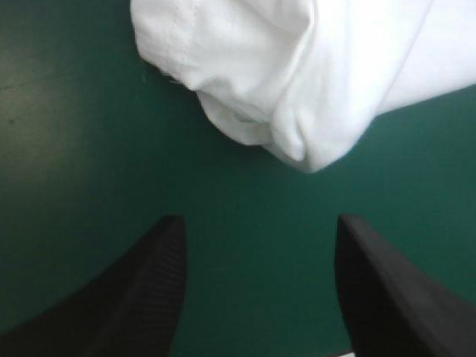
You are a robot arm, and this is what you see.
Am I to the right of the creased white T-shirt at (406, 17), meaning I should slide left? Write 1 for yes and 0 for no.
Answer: 0
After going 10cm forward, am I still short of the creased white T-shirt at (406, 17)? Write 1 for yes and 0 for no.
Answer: 0
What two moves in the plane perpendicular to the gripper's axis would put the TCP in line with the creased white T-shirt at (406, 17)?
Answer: right 5.3cm / up 5.7cm
